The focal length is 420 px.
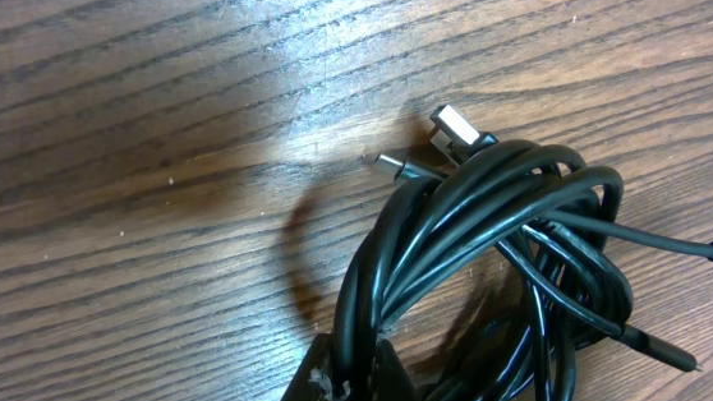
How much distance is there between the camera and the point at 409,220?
3.84 inches

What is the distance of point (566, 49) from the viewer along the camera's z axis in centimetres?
13.8

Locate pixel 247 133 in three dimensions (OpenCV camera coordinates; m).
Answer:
(-0.030, -0.018, 0.116)

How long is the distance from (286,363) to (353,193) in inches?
2.44

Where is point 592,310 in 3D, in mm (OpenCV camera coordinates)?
(80, 37, 138)

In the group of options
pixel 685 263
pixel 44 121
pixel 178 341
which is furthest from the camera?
pixel 685 263

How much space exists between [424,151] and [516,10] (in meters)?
0.052

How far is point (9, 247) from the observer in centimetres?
10.6

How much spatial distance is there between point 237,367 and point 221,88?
0.284 ft

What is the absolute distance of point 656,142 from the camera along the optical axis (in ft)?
0.530

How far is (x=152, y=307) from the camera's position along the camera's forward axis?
120mm

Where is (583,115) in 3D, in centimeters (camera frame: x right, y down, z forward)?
(8.1, -3.0, 14.8)

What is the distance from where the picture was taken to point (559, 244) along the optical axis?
4.98 inches

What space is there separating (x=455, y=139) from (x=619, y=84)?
0.235ft

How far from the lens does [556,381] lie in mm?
139

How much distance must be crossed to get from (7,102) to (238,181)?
0.182ft

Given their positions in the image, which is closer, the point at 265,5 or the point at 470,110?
the point at 265,5

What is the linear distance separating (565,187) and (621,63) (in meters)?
0.074

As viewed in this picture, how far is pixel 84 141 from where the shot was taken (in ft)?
0.343

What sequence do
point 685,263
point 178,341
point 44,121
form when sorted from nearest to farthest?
point 44,121
point 178,341
point 685,263

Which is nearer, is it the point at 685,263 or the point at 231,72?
the point at 231,72

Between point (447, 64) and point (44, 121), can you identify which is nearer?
point (44, 121)

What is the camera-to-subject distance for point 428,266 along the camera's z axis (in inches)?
3.77
